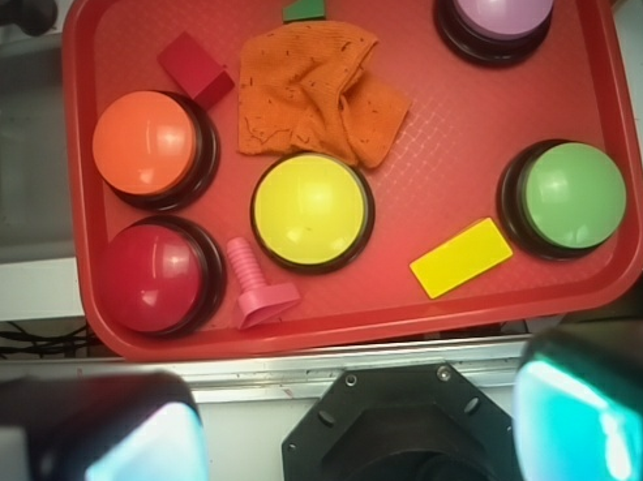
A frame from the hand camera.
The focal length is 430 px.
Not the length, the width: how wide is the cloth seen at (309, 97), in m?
That'd be about 0.085 m.
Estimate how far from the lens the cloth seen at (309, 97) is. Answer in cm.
It's 29.2 cm away.
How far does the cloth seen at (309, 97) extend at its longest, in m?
I'd guess 0.122 m.
